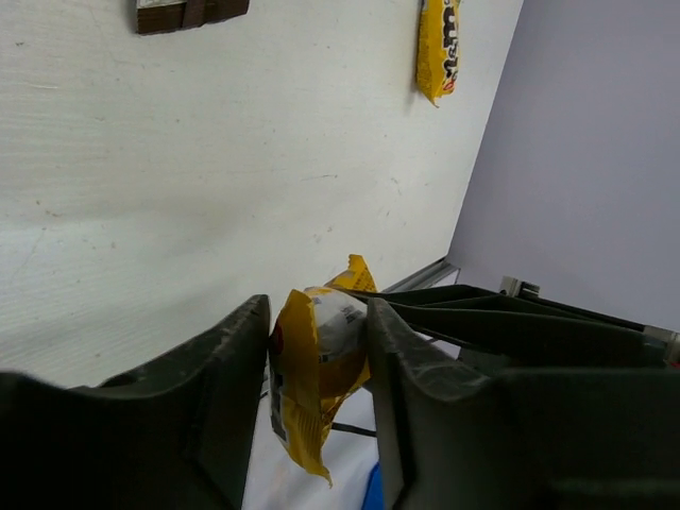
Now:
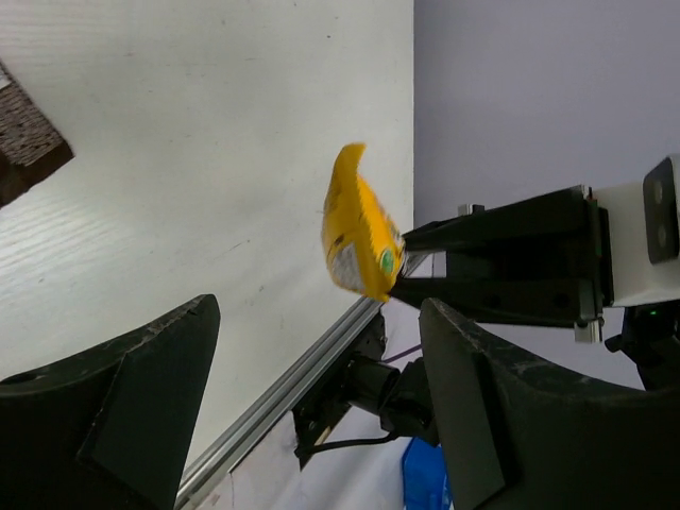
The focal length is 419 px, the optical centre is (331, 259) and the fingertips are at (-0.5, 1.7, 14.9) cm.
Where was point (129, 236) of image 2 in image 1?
[254, 116]
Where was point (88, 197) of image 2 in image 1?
[239, 58]
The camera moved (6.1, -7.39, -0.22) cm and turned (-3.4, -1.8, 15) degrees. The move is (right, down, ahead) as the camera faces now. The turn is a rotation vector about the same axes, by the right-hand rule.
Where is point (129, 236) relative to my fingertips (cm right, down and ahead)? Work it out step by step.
Match in image 1: (254, 116)
Lens distortion: small
With the camera's turn undone = (254, 116) rotated by (3.4, 1.8, -15) degrees = (228, 113)
Parallax in y = 113 - 236 = -123 px
Pixels from centre = 113 - 259 = -146 px
Depth = (focal length * move down - pixels from centre * move ahead) / parallax = (419 * (-7.39) - (-146) * (-0.22)) / (-123) = (-3096.41 - 32.12) / (-123) = -3128.53 / (-123) = 25.4 cm
Right of the camera ~ -12.4 cm
Down from the camera ~ -1.4 cm
From the fingertips = (right, down, depth) - fingertips = (-12.4, -1.4, 25.4) - (-0.5, 1.7, 14.9) = (-11.9, -3.1, 10.5) cm
If I closed now, would that point be between the fingertips? no
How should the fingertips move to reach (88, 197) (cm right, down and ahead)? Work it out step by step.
Match in image 1: (239, 58)
Lens distortion: small
With the camera's turn undone = (239, 58) rotated by (3.4, 1.8, -15) degrees = (197, 59)
Parallax in y = 59 - 197 = -138 px
Pixels from centre = 59 - 259 = -200 px
Depth = (focal length * move down - pixels from centre * move ahead) / parallax = (419 * (-7.39) - (-200) * (-0.22)) / (-138) = (-3096.41 - 44) / (-138) = -3140.41 / (-138) = 22.8 cm
Right of the camera ~ -13.4 cm
Down from the camera ~ -3.4 cm
From the fingertips = (right, down, depth) - fingertips = (-13.4, -3.4, 22.8) - (-0.5, 1.7, 14.9) = (-12.9, -5.1, 7.9) cm
If I closed now, would that point be between the fingertips? no
